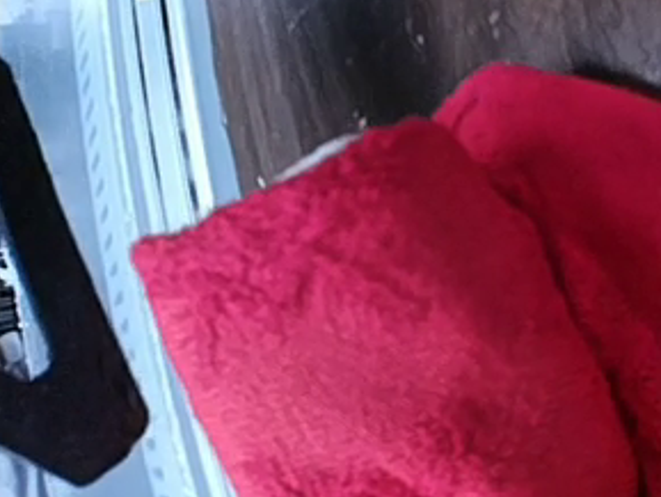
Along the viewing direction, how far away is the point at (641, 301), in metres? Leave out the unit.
0.07
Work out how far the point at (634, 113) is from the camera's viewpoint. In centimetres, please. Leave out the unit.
8
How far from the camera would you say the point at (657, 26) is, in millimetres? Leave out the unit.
77
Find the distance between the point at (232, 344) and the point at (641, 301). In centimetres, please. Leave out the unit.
4
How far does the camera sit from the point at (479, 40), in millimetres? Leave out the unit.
103
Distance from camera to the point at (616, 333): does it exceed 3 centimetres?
Yes
